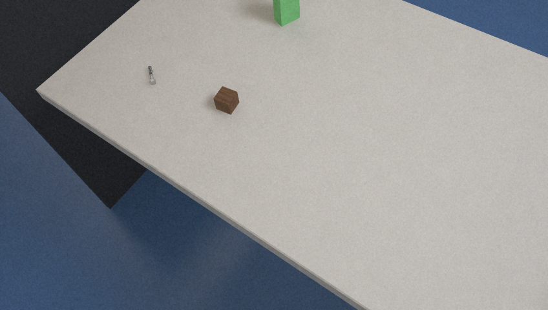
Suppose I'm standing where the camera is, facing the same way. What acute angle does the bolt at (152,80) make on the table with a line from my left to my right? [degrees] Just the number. 74
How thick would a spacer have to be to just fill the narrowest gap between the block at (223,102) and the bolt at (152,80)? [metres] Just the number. 0.120
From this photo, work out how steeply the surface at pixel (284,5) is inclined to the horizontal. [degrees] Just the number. 90
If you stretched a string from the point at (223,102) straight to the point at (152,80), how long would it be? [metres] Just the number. 0.144
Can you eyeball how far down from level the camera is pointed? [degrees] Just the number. 59
